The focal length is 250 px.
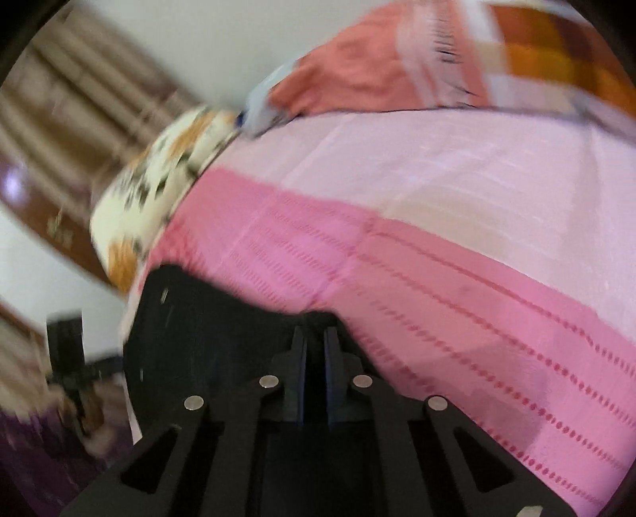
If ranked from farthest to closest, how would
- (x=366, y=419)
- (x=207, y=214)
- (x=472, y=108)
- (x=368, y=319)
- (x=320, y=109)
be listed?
(x=207, y=214)
(x=320, y=109)
(x=472, y=108)
(x=368, y=319)
(x=366, y=419)

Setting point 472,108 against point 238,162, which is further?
point 238,162

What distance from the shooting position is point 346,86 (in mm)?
249

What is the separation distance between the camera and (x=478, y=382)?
86mm

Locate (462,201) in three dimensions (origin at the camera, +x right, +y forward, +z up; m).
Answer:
(0.094, 0.134, 0.044)

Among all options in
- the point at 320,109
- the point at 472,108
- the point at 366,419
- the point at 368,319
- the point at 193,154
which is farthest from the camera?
the point at 193,154

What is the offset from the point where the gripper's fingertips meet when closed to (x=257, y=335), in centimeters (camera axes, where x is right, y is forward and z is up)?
(-4.1, 3.0, -0.8)

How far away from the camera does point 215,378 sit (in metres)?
0.156

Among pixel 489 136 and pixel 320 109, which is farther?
pixel 320 109

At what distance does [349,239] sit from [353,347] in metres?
0.081

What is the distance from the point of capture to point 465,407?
0.084 meters

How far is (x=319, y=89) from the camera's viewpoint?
0.296 meters

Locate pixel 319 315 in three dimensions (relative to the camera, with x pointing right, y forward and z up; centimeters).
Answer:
(0.2, 14.1, -2.7)

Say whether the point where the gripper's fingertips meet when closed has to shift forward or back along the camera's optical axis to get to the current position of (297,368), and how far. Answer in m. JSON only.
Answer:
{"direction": "back", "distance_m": 0.041}

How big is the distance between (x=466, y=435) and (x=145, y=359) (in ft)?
1.006

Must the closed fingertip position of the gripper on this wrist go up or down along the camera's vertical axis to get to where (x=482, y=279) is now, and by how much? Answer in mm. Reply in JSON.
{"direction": "up", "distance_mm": 31}

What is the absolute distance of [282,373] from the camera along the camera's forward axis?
8.8 cm

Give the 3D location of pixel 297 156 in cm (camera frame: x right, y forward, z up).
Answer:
(-2.4, 29.3, 14.7)

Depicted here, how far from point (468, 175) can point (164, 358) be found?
0.308 metres

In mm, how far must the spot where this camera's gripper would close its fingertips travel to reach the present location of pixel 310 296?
45

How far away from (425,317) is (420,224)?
0.061m

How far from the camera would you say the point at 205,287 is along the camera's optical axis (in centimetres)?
21.8

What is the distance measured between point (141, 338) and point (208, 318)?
15.5cm

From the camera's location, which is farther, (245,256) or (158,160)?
(158,160)

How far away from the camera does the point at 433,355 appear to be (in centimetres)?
10.6

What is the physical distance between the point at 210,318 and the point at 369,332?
0.130m

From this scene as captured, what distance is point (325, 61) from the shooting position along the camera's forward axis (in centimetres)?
23.9
